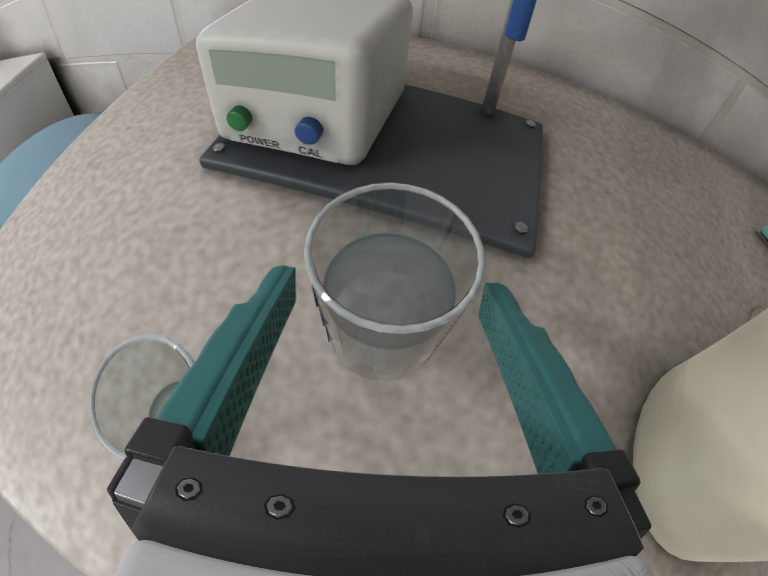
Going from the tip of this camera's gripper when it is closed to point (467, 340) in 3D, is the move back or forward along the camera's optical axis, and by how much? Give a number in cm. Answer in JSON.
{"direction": "forward", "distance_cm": 5.3}

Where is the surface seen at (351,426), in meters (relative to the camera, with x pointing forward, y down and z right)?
(0.193, 0.072, -0.017)

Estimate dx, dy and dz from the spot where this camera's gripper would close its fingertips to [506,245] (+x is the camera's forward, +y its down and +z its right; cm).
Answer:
(8.0, -3.0, 7.8)

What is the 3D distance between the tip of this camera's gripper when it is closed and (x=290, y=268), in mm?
43

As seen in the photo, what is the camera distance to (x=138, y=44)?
0.515 m

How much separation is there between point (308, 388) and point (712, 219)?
1.364 ft

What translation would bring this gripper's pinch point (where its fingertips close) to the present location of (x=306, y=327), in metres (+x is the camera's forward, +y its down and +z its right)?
(0.051, 0.021, -0.047)

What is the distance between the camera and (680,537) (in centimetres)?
13.3

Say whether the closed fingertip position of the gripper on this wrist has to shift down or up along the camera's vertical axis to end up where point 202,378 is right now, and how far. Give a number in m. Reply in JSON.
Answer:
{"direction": "down", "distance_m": 0.021}

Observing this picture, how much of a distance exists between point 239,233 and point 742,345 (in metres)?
0.299

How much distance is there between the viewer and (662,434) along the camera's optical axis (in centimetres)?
16.0

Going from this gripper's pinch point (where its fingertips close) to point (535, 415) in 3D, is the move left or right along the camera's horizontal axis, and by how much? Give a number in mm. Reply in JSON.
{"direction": "right", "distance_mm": 40}

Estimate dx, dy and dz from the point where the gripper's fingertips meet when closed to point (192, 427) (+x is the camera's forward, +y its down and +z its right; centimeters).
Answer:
(-9.3, 2.9, -4.4)

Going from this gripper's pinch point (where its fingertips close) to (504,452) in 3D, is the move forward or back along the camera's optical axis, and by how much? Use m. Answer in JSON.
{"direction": "forward", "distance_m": 0.022}

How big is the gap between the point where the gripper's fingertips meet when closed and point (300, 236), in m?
0.106

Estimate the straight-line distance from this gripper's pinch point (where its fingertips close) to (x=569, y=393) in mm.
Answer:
91

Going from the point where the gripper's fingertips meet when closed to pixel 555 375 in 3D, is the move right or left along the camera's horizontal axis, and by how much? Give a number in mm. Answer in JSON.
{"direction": "right", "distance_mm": 47}

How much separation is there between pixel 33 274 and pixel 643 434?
1.432ft

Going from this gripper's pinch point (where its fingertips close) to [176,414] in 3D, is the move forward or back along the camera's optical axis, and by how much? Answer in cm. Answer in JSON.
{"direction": "back", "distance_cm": 9.1}

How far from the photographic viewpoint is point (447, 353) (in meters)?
0.217
